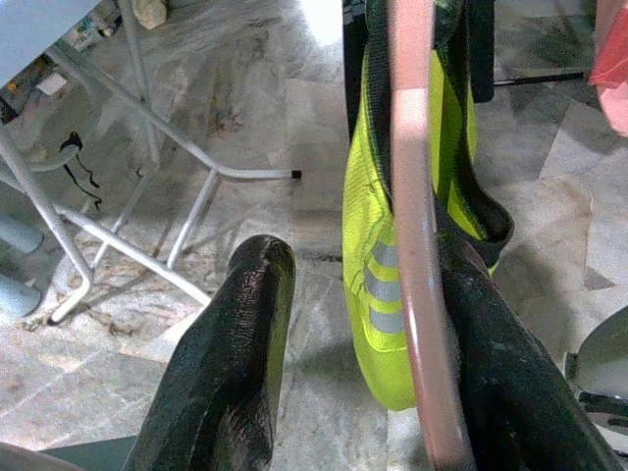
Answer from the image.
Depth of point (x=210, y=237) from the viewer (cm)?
110.6 cm
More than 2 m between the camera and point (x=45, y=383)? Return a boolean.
False
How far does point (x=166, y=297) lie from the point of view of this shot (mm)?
1018 mm
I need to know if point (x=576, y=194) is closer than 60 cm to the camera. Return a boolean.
False
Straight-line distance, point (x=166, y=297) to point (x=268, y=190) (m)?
0.407 m
